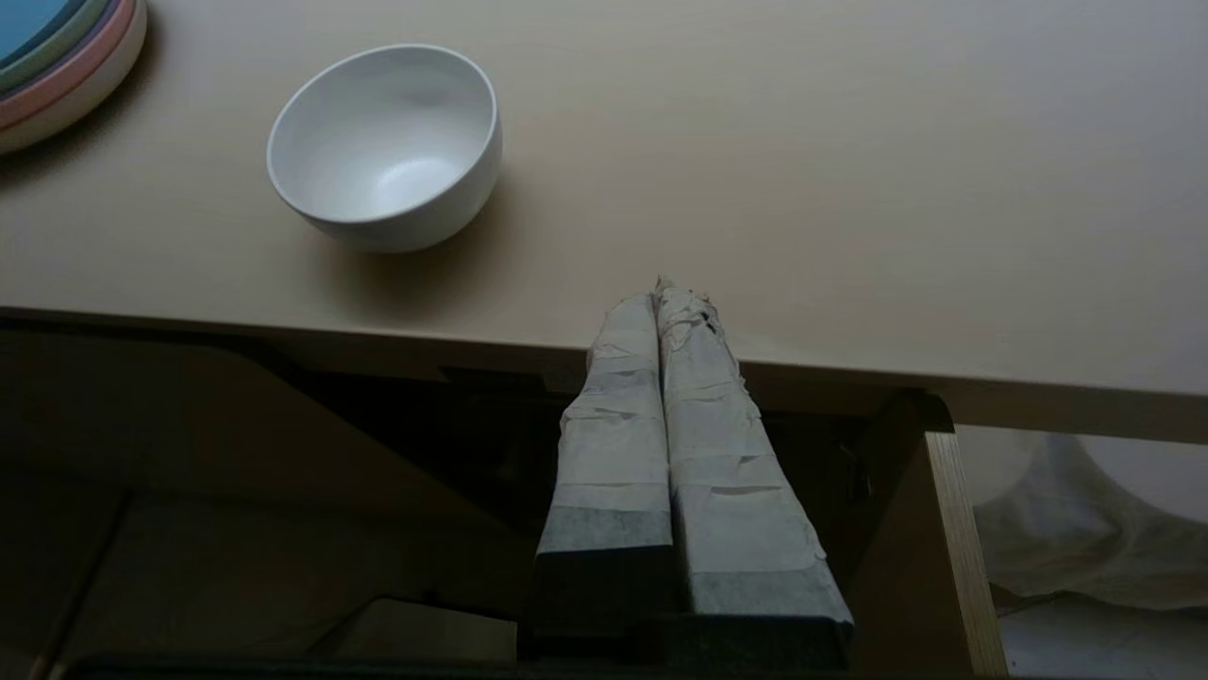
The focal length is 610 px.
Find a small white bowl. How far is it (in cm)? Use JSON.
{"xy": [388, 135], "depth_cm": 35.3}
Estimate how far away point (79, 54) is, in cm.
37.8
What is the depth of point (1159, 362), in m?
0.28
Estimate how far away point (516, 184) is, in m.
0.35
